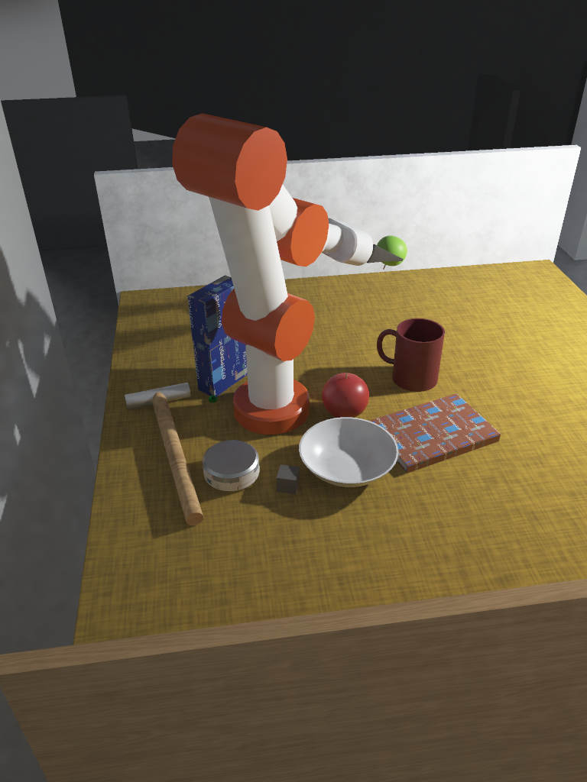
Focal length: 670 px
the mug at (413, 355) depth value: 115 cm
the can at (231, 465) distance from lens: 99 cm
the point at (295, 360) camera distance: 128 cm
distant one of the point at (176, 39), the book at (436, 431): the point at (176, 39)
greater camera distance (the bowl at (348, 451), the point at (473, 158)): the point at (473, 158)
